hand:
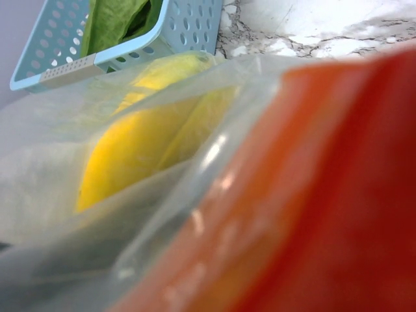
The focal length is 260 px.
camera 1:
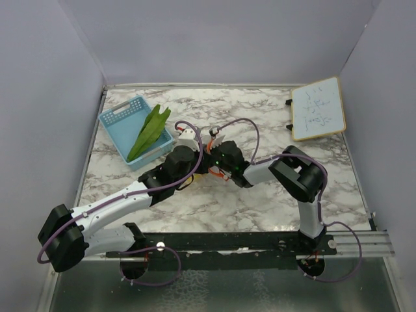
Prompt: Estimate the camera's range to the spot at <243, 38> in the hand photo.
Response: 9.6 in

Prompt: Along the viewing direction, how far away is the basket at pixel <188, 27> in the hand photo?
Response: 8.0 in

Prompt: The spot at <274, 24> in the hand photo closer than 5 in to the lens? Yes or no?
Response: No

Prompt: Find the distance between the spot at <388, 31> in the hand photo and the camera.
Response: 7.0 in

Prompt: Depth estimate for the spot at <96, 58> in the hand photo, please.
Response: 7.7 in

